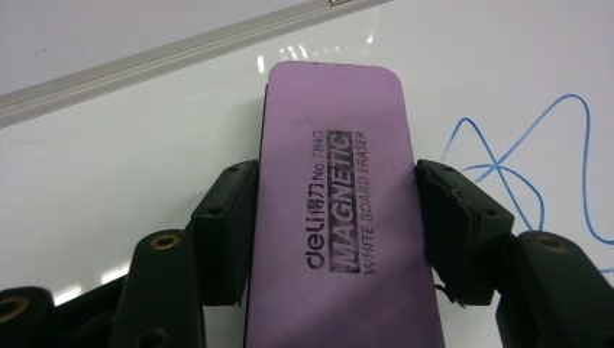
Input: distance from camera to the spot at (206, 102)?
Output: about 14.5 cm
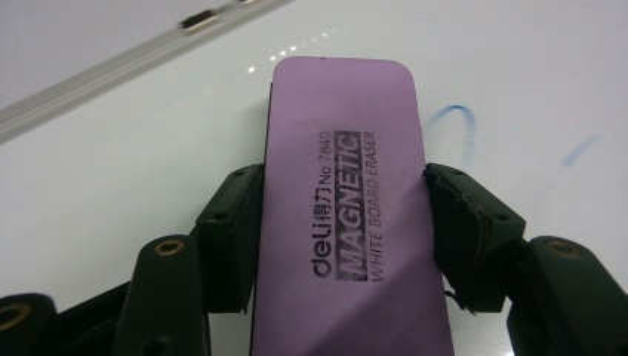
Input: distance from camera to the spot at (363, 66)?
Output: about 10.4 cm
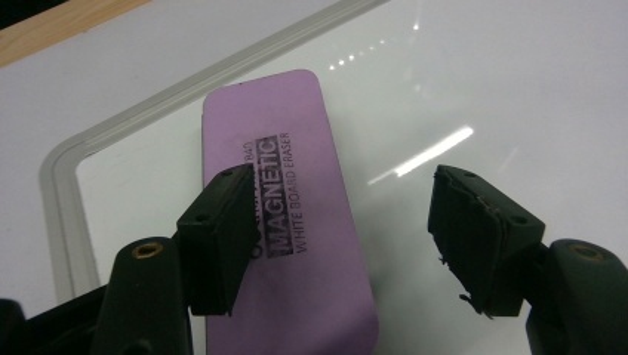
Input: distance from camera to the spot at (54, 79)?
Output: about 21.5 cm
